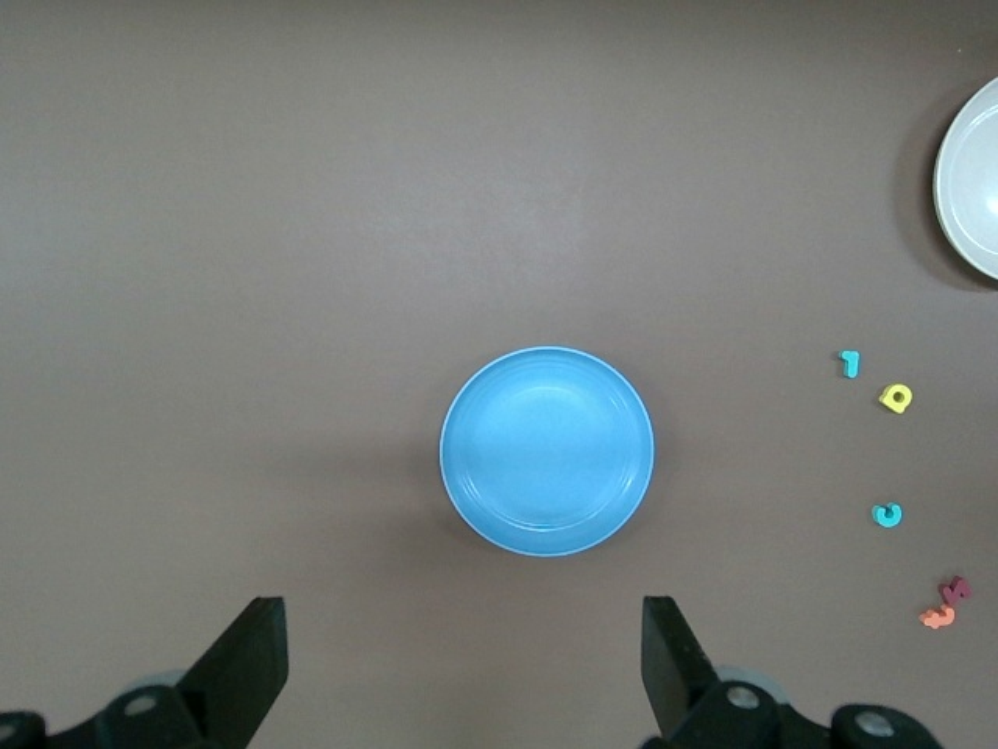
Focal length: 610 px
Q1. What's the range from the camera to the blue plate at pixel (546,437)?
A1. 0.573 meters

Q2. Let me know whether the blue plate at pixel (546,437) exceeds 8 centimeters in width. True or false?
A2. True

